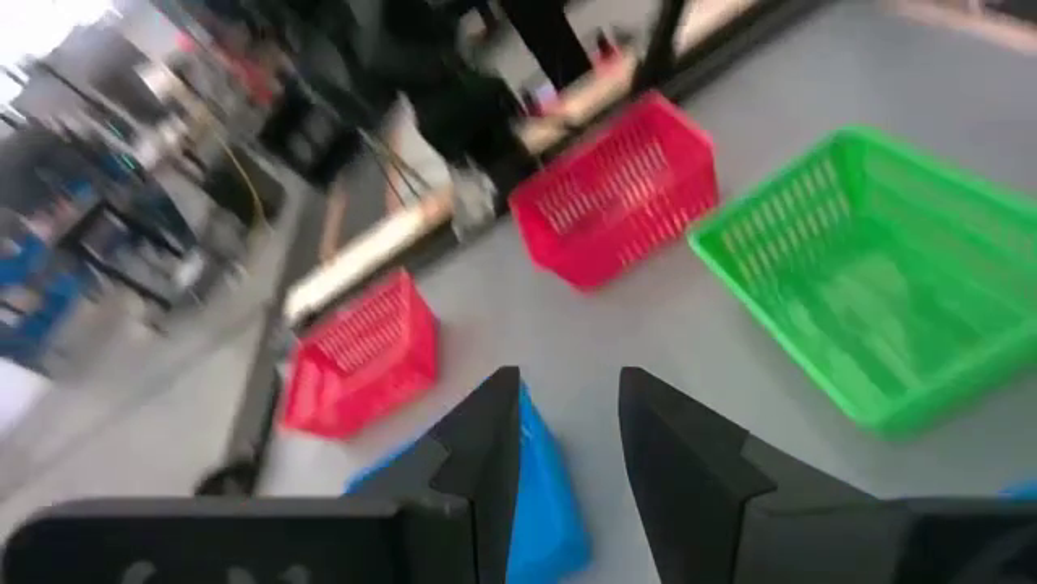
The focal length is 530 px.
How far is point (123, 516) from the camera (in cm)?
3.5
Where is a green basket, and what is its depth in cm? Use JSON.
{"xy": [872, 252], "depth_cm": 30.5}
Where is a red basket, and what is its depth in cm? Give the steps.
Pixel: (391, 370)
Opposite edges: (282, 417), (433, 316)
Apparent size = √((433 - 282)² + (417 - 316)²) = 182 px
True size ≈ 16.1 cm
Depth = focal length · true size / apparent size = 530 · 16.1 / 182 = 46.9 cm
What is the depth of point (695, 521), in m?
0.069
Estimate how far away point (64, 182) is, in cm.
317.6
